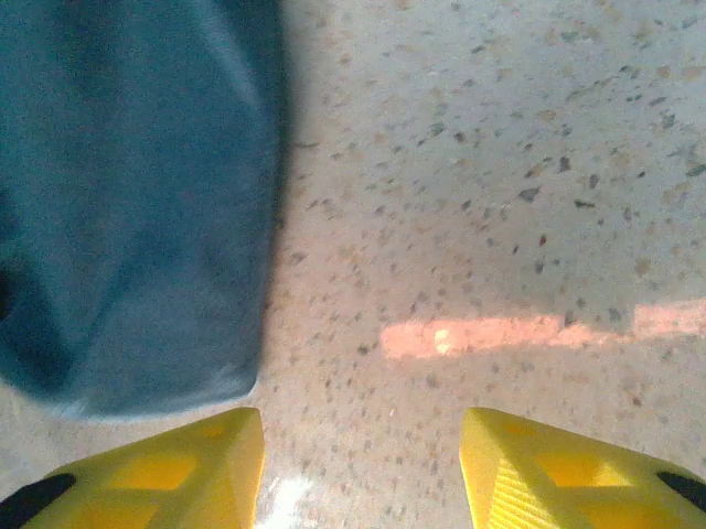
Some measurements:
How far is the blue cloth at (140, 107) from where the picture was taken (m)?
0.126 metres
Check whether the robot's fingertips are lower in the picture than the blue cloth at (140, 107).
Yes
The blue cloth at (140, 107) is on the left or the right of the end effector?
Left
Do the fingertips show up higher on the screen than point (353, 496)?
Yes
